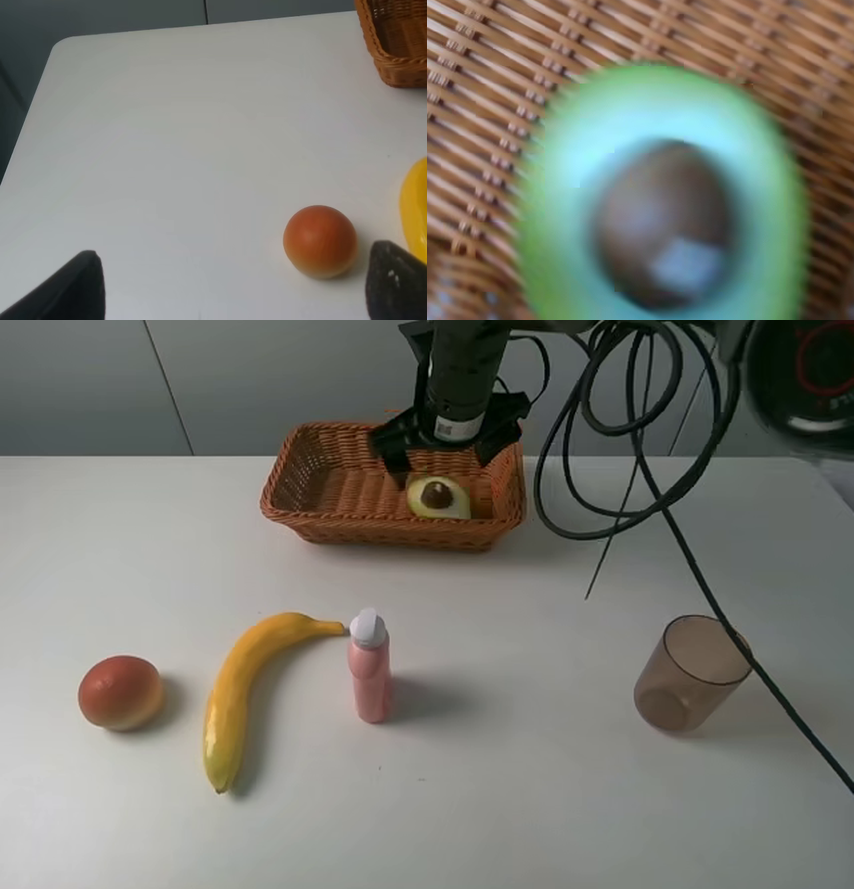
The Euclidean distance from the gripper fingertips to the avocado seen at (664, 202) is 4 cm.
